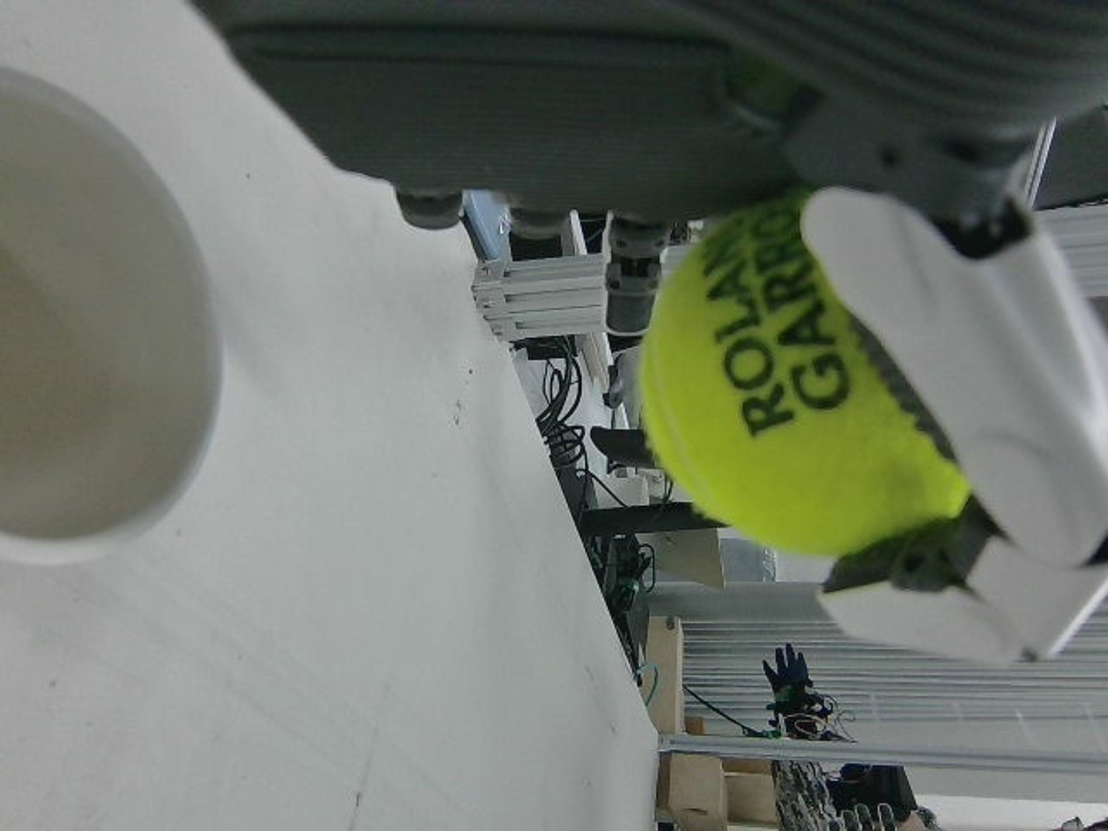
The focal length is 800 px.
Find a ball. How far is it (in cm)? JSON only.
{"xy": [771, 416], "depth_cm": 12.6}
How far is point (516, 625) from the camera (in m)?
0.730
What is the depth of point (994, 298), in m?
0.087
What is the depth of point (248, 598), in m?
0.357
